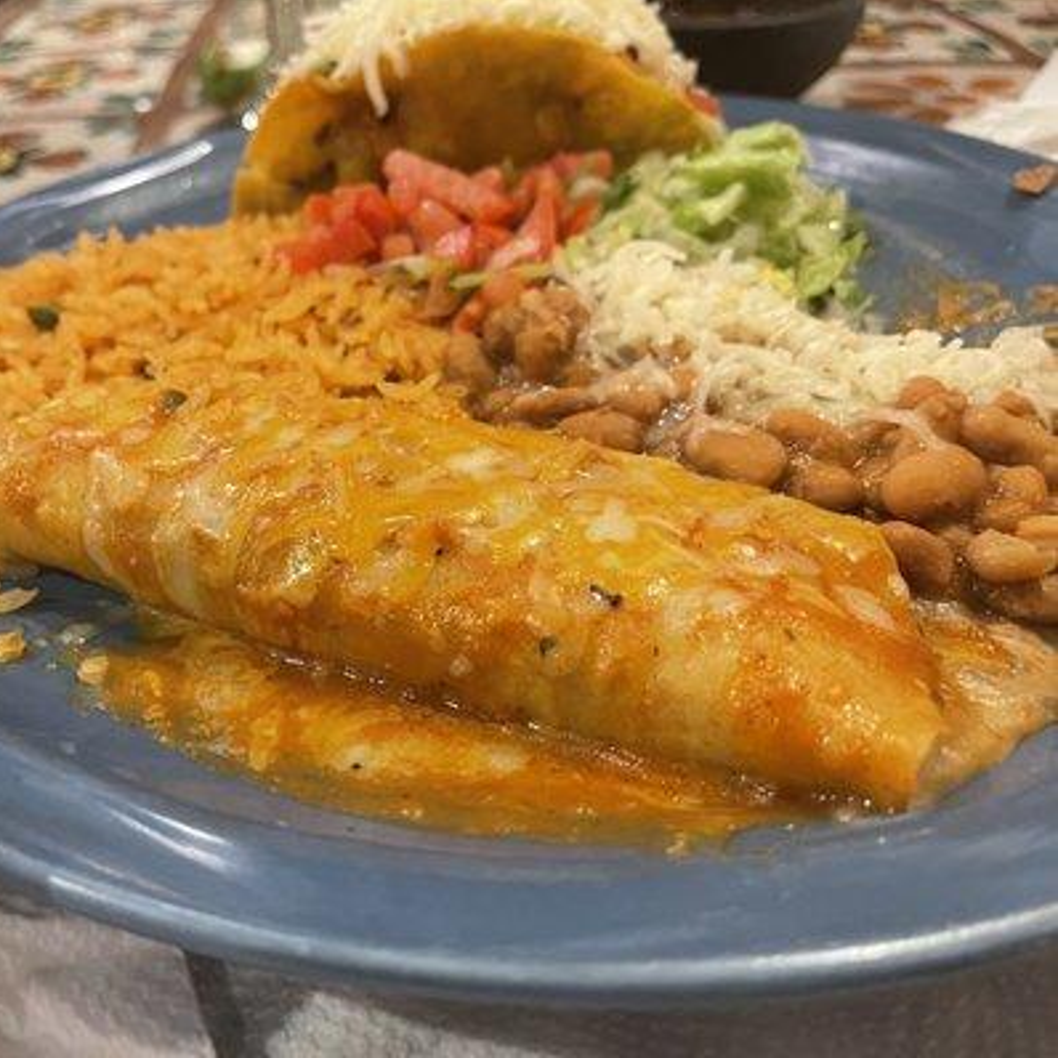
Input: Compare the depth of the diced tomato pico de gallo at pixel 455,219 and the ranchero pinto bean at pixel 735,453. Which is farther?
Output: the diced tomato pico de gallo
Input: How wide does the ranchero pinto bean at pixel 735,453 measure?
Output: 9 mm
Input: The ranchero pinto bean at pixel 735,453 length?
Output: 18 mm
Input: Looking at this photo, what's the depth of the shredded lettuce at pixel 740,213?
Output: 451 mm
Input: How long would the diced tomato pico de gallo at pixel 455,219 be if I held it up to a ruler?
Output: 69 mm
